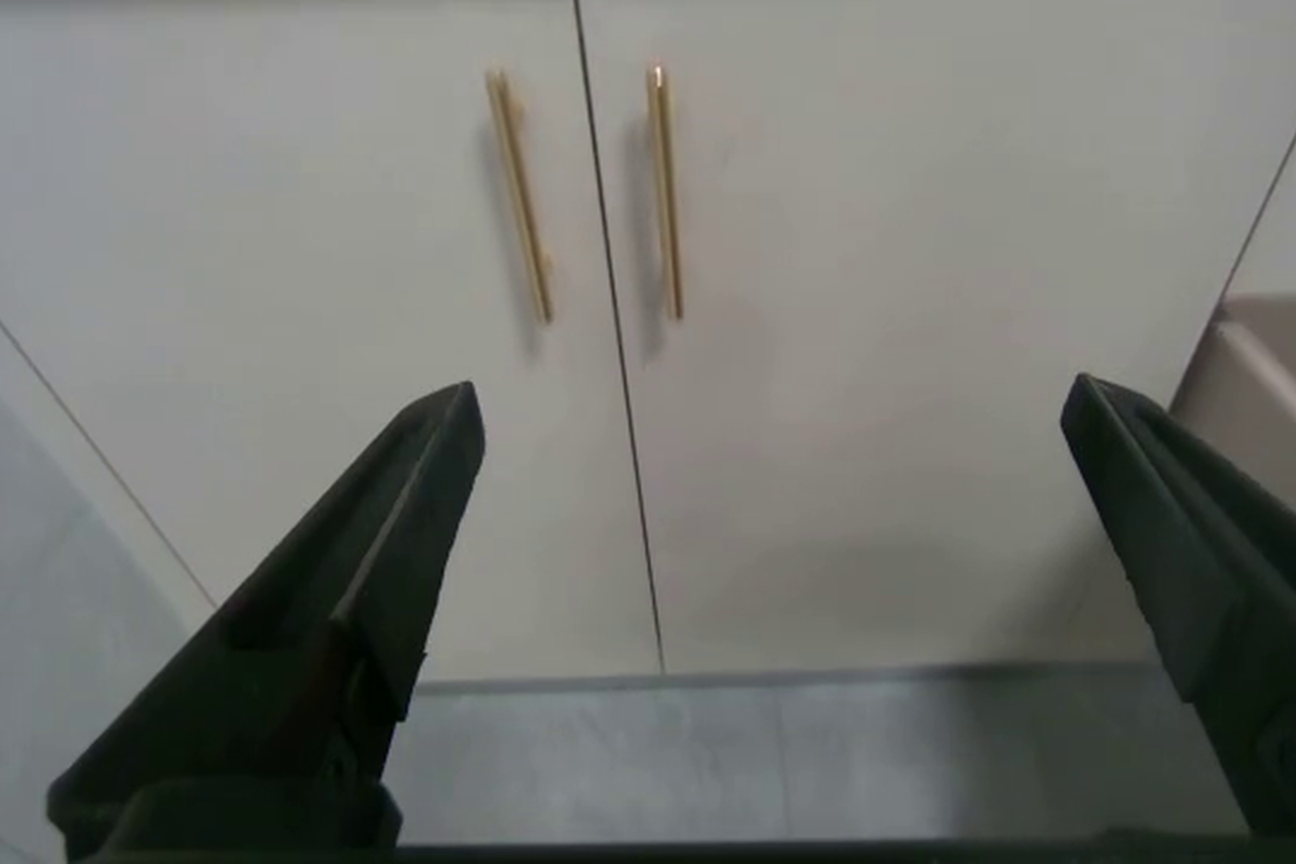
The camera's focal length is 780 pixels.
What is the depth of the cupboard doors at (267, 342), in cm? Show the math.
Physical size ~ 37.1 cm
Endpoints: (21, 351), (613, 330)
Apparent size = sqrt((613 - 21)**2 + (351 - 330)**2) = 592 px
Distance from the camera = focal length * physical size / apparent size = 780 * 37.1 / 592 = 48.9 cm
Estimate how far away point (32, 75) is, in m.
0.372
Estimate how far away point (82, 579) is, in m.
0.571
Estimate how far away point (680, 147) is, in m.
0.408
